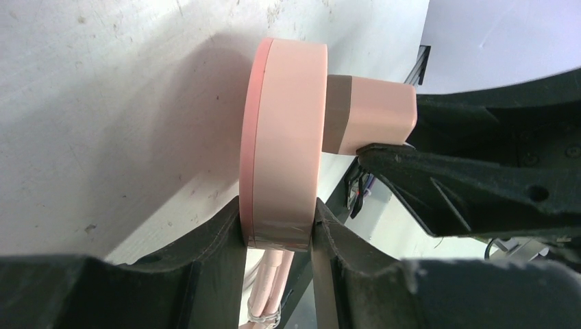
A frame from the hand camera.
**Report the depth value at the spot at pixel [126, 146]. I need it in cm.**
Maybe 11.8 centimeters.

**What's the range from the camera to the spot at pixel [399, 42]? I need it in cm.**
It's about 41.8 centimeters away.

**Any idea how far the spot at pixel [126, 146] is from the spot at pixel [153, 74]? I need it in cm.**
It's about 3.1 centimeters.

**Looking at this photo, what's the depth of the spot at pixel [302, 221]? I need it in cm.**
It's about 11.1 centimeters away.

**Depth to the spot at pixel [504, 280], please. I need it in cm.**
I'd say 3.2 centimeters.

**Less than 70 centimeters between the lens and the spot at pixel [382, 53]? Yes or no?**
yes

